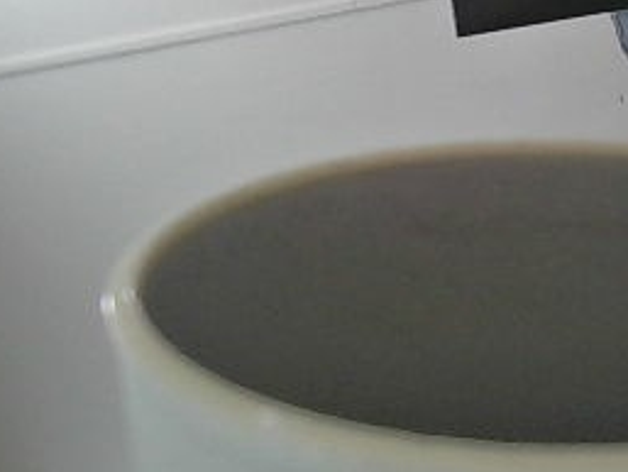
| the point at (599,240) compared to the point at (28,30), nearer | the point at (599,240) |
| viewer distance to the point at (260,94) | 2.7m |
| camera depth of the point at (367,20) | 2.6m |
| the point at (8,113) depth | 2.8m |
